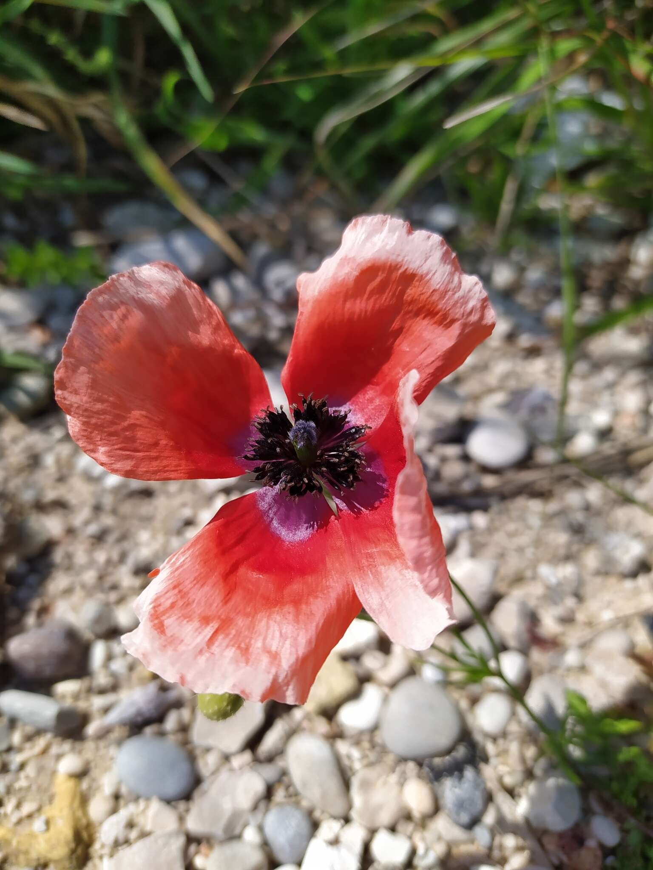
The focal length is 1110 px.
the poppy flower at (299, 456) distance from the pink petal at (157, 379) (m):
0.03
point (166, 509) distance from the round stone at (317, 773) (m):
0.07
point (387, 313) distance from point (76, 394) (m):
0.05
